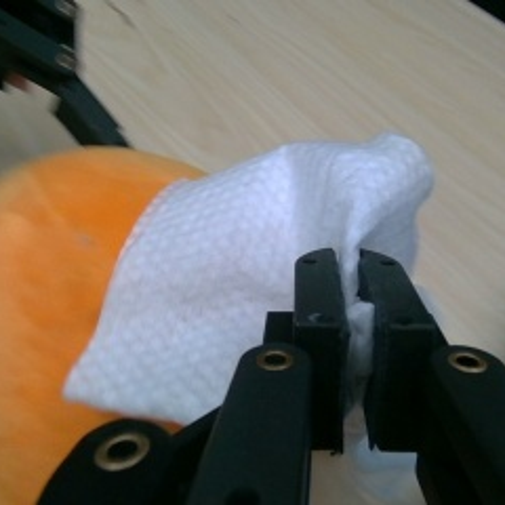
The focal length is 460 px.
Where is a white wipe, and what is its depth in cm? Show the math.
Pixel: (333, 194)
Opposite edges: (74, 368), (423, 158)
Apparent span = √((423 − 74)² + (368 − 158)²) = 407 px
Actual span ≈ 10.5 cm
Distance = focal length × actual span / apparent span = 460 × 10.5 / 407 = 11.9 cm
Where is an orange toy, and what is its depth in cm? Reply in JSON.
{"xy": [43, 230], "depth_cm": 13.7}
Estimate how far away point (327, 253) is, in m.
0.10
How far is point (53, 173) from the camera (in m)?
0.14
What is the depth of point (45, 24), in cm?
17.6
